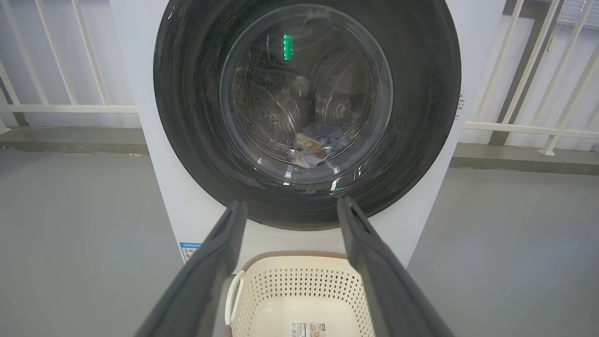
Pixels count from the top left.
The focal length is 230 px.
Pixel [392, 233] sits 530 mm from the camera.
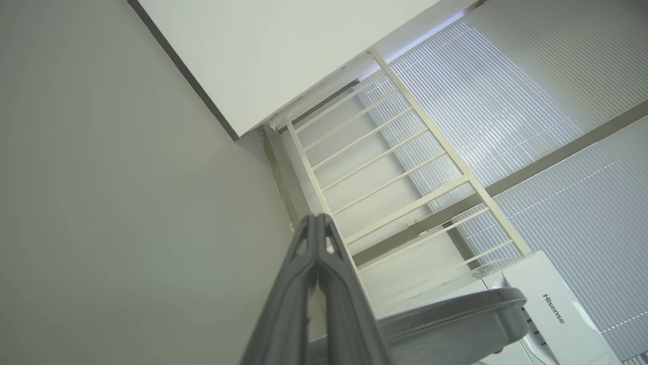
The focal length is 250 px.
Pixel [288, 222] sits 1433 mm from the camera.
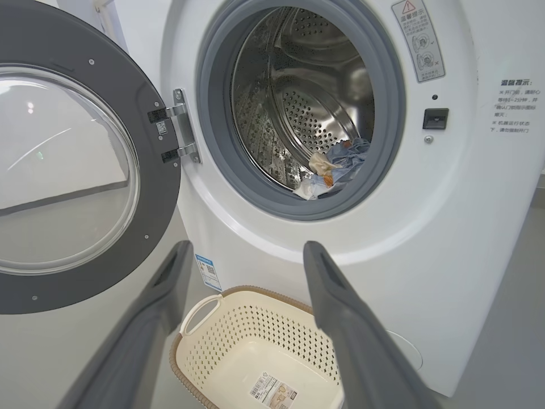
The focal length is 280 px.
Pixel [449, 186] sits 322 mm from the camera.
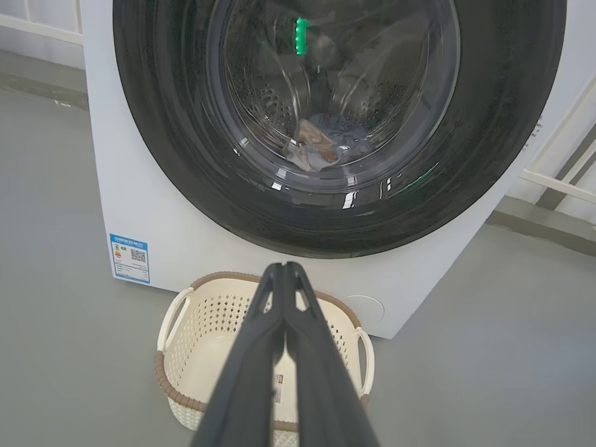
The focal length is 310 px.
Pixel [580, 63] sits 319 mm from the camera.
